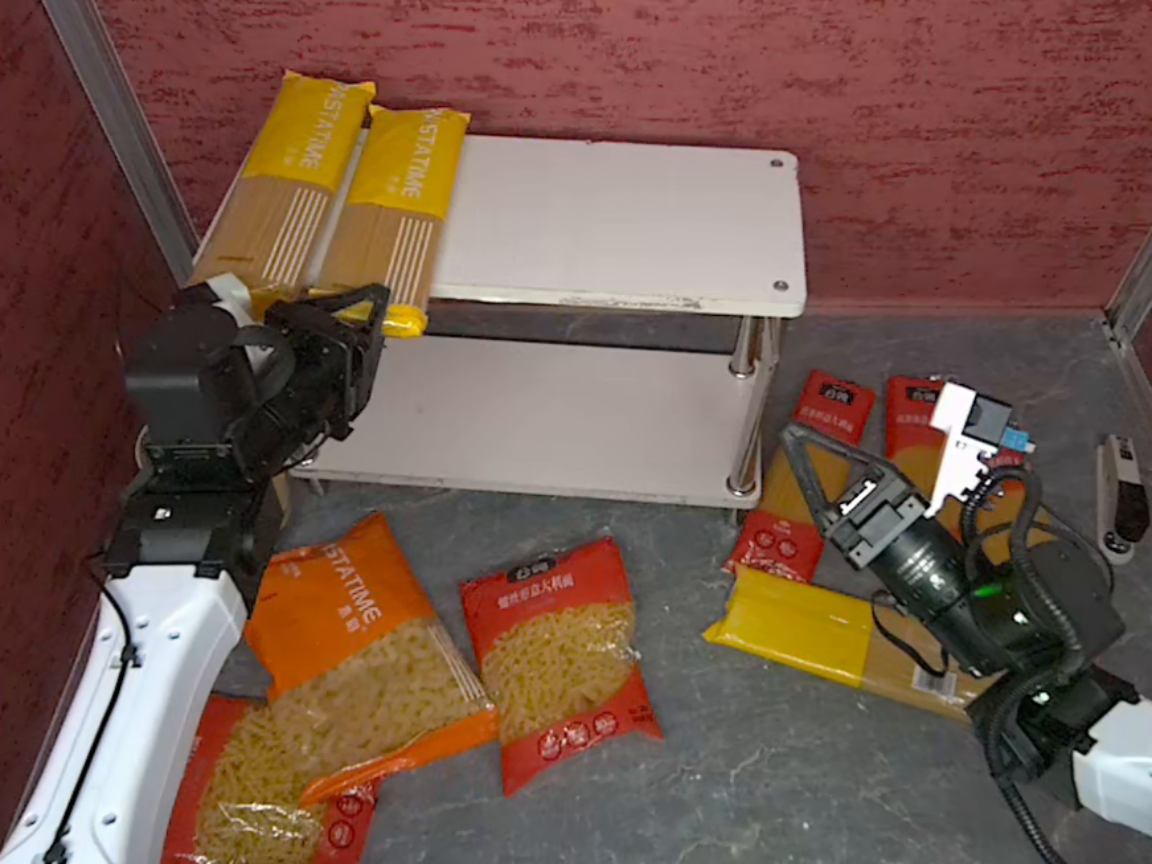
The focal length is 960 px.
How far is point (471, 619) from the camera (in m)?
0.94
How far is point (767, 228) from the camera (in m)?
0.82
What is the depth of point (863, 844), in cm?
83.2
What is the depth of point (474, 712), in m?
0.88
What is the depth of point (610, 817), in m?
0.84
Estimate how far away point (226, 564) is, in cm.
53.0
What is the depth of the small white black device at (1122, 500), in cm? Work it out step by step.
Physical size ~ 14.6 cm
Endpoints: (1122, 435), (1122, 566)
Apparent size = 566 - 435 = 131 px
Depth = focal length * physical size / apparent size = 960 * 14.6 / 131 = 107.0 cm
